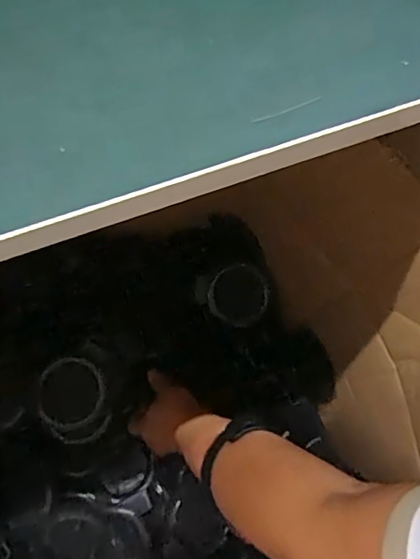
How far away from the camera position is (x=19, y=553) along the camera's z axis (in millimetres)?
608

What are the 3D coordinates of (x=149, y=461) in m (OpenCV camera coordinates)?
(-0.076, 0.222, 0.671)

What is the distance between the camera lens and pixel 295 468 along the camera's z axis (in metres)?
0.37

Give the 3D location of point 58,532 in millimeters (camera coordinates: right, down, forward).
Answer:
(-175, 285, 628)

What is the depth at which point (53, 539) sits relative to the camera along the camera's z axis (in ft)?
2.05

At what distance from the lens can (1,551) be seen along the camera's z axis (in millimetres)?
601

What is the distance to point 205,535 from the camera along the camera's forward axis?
66.7cm

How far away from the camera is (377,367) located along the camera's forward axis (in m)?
0.50

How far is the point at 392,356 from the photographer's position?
0.47m

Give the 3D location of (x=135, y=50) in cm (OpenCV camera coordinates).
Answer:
(-4.6, -14.4, 28.9)

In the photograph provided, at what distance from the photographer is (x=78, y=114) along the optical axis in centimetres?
31.3

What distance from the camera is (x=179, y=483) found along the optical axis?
674 mm
